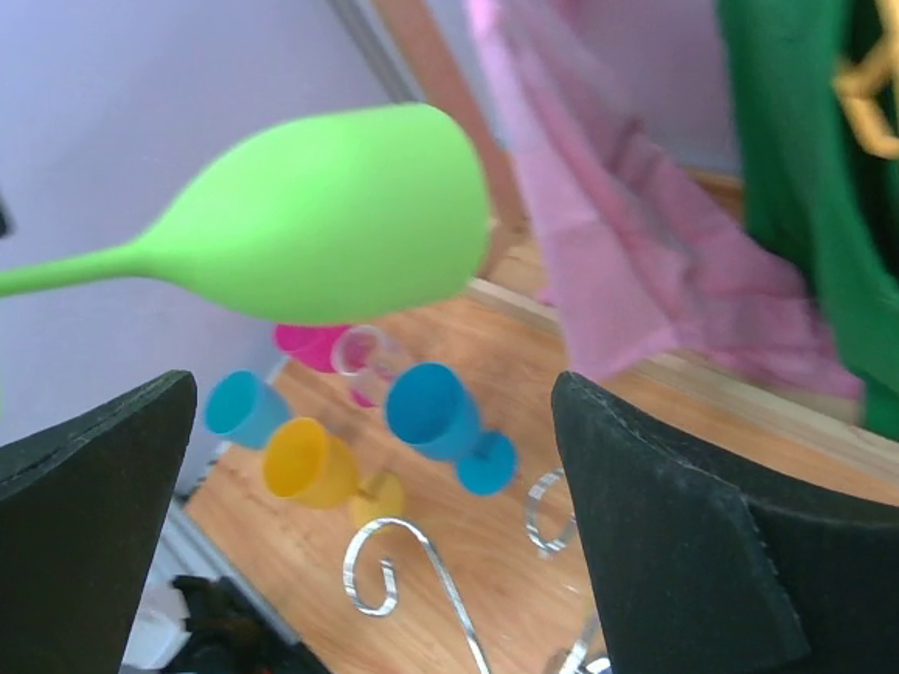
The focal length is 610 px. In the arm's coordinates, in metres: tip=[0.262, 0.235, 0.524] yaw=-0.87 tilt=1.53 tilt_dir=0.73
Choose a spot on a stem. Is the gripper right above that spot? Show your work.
Stem: pixel (61, 270)
Spot straight below the gripper: (672, 655)
Gap right in the image ≈ -0.088 m
Gap up in the image ≈ 0.045 m
Image right, in the arm's axes = (cos(yaw), sin(yaw)) = (cos(-0.87), sin(-0.87)) = (0.645, -0.764)
Image up, in the arm's axes = (-sin(yaw), cos(yaw)) = (0.764, 0.645)
Move = gap right × image right + gap up × image up = -0.088 × (0.645, -0.764) + 0.045 × (0.764, 0.645) = (-0.022, 0.096) m
Target = tip + move = (0.262, 0.235) + (-0.022, 0.096) = (0.240, 0.331) m
Length of the move = √((-0.022)² + 0.096²) = 0.098 m
Lined up (within 0.02 m)? 0.098 ≥ 0.02, so no
